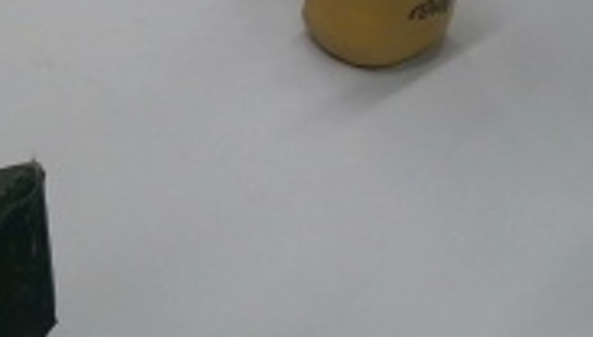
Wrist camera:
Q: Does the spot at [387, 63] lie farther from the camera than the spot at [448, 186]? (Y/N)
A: Y
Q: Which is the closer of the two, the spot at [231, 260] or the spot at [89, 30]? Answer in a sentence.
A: The spot at [231, 260] is closer to the camera.
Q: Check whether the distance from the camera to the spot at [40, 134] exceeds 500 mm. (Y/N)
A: N
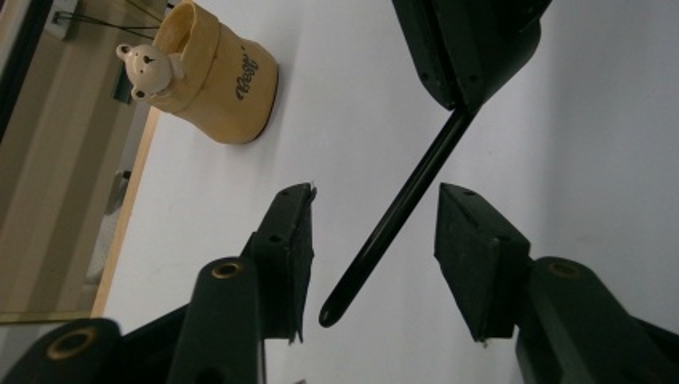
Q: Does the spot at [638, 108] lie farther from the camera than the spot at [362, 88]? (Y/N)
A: N
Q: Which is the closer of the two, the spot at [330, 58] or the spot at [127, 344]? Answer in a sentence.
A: The spot at [127, 344] is closer to the camera.
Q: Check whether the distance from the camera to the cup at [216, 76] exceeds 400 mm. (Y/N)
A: N
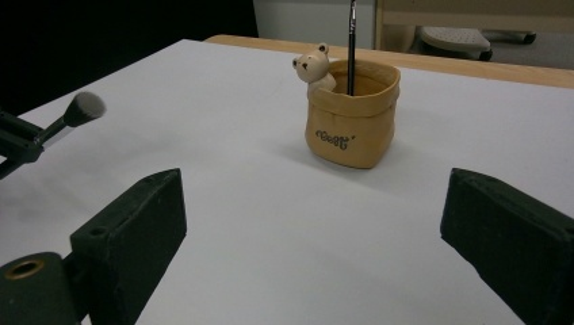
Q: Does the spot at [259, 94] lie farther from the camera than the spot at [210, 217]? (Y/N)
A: Y
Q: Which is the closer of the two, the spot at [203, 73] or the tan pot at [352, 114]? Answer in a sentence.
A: The tan pot at [352, 114] is closer to the camera.
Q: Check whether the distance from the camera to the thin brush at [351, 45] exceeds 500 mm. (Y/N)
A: N
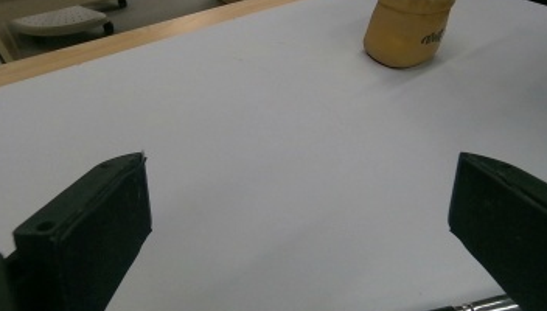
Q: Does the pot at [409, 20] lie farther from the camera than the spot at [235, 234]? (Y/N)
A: Y
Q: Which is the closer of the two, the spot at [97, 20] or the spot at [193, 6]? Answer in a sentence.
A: The spot at [97, 20] is closer to the camera.
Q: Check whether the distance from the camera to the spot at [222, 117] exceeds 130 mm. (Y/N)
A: Y
